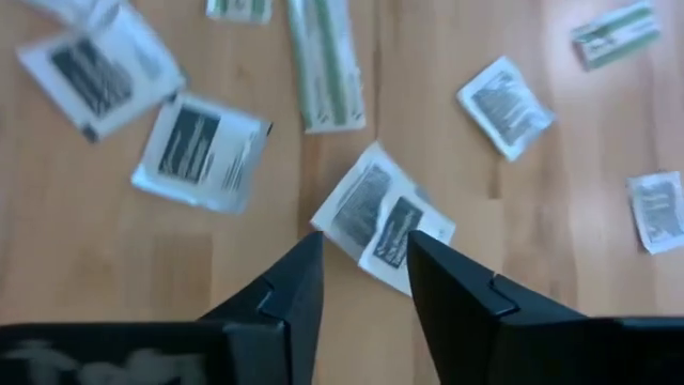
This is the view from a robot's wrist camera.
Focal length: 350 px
does the gripper need to shift right to line up with the narrow green-and-white paper strip located at column 625, row 30
Answer yes or no. -> Yes.
How far is the square white packet located at column 374, row 209 laterally from where the fingertips are? [cm] -> 0.9 centimetres right.
how far in front of the tool tip is the square white packet located at column 374, row 209, along the approach
[cm] -> 8.7 centimetres.
With 10 centimetres more along my pointing direction, would I still be short of the narrow green-and-white paper strip located at column 625, row 30? Answer yes or no. -> Yes.
